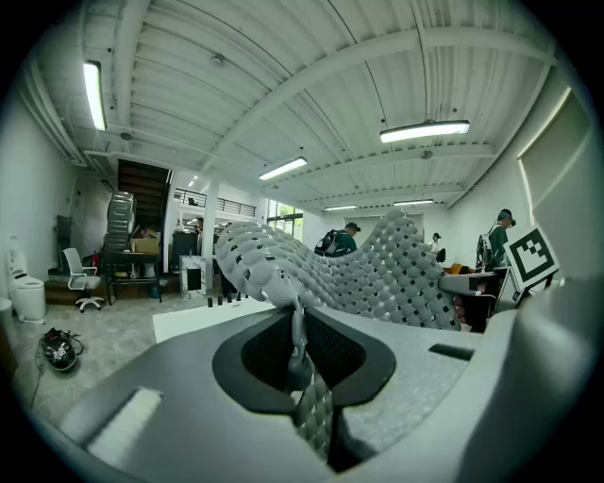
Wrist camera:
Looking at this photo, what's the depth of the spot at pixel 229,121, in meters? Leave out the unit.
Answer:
1.59
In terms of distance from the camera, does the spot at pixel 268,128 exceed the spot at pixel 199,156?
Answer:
No.
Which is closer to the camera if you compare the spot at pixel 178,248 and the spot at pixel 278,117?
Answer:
spot at pixel 278,117
